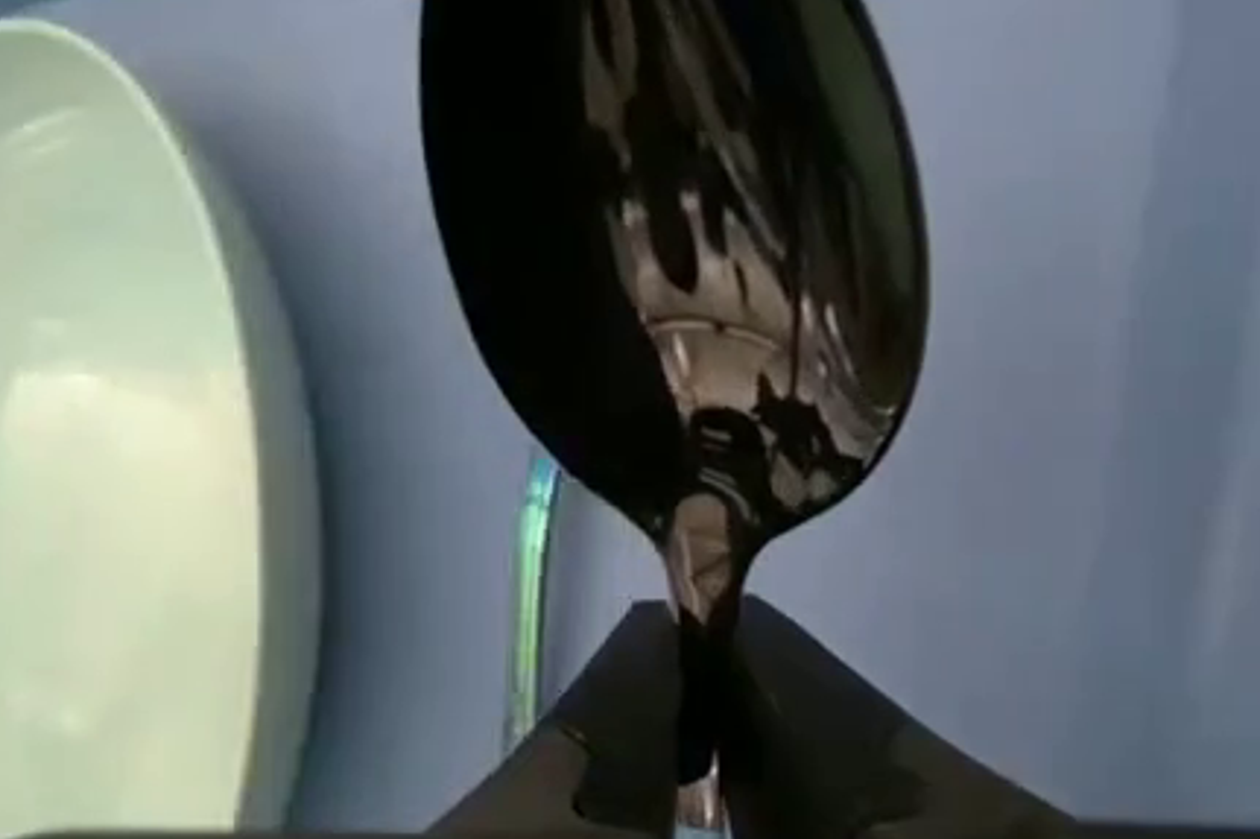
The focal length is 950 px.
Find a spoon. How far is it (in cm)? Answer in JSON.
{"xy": [665, 138], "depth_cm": 8.5}
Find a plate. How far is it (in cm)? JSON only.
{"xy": [42, 515], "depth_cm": 24.4}
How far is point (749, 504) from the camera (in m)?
0.09
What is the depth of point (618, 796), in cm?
6.2
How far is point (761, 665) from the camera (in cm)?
8.5
